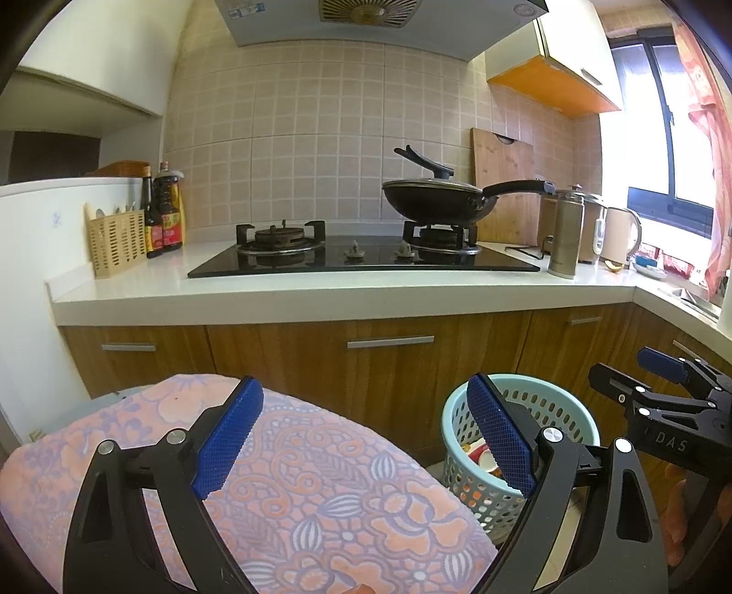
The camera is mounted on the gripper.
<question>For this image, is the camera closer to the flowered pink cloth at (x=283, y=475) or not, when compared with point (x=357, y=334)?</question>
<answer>yes</answer>
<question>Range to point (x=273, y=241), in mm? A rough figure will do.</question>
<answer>~614 mm</answer>
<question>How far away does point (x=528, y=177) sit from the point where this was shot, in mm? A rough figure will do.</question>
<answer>~945 mm</answer>
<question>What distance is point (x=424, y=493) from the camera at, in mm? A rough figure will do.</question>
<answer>~207 mm</answer>
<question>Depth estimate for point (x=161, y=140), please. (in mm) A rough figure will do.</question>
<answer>~681 mm</answer>
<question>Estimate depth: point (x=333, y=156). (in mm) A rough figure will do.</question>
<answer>~852 mm</answer>
